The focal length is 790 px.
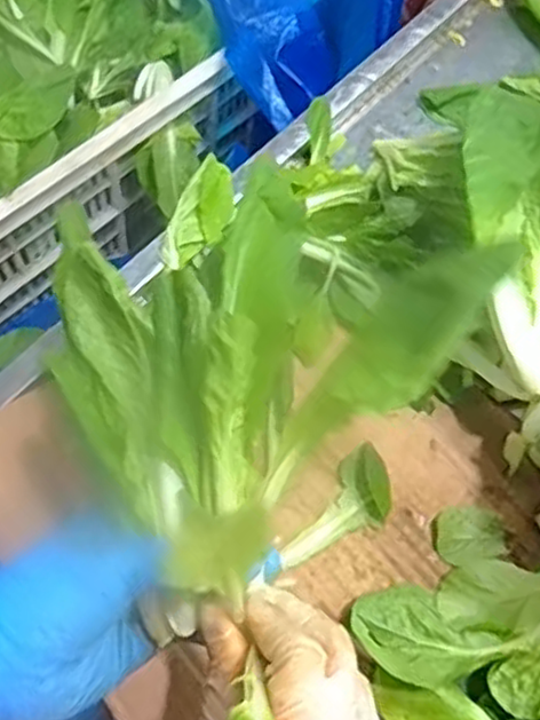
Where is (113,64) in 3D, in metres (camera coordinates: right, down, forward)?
(-0.158, -0.299, 0.766)

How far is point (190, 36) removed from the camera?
761 mm

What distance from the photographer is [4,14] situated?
0.706 metres

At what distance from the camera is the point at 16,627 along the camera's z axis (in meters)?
0.301

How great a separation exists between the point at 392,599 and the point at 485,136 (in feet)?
0.870

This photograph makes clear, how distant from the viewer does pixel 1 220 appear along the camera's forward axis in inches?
25.70

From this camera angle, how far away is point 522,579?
442mm

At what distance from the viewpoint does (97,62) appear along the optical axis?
0.755 m

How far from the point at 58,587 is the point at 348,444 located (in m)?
0.208

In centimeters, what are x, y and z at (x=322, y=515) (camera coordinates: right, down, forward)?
(2.9, 8.6, 45.6)

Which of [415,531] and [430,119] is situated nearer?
[415,531]

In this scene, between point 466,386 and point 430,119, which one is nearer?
point 466,386

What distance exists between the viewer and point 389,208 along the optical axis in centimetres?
51.6

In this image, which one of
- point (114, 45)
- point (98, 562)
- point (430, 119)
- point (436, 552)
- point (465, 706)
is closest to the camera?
point (98, 562)

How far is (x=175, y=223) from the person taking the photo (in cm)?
48.8

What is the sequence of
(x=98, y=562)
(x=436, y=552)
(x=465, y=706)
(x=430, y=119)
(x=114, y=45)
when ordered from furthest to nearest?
1. (x=114, y=45)
2. (x=430, y=119)
3. (x=436, y=552)
4. (x=465, y=706)
5. (x=98, y=562)

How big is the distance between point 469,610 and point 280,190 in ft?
0.792

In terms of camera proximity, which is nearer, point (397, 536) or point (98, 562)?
point (98, 562)

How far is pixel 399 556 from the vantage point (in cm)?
45.2

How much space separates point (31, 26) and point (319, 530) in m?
0.557

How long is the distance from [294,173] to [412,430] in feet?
0.600

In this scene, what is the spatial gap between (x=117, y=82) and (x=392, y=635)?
59.5 centimetres

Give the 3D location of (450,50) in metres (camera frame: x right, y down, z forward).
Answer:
(0.139, -0.237, 0.595)
